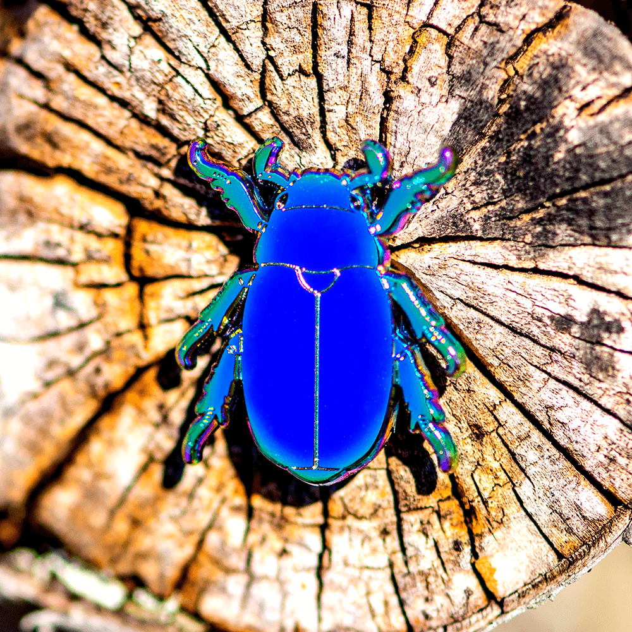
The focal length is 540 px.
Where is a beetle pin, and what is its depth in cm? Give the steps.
Pixel: (322, 317)
Edge pixels: (317, 170), (325, 484)
Apparent size = √((325 − 317)² + (484 − 170)²) = 314 px
Real size ≈ 2.9 cm
Depth = focal length × real size / apparent size = 540 × 2.9 / 314 = 5.0 cm
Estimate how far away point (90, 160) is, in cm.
4.9
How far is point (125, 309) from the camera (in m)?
0.051
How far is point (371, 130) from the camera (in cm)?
5.4
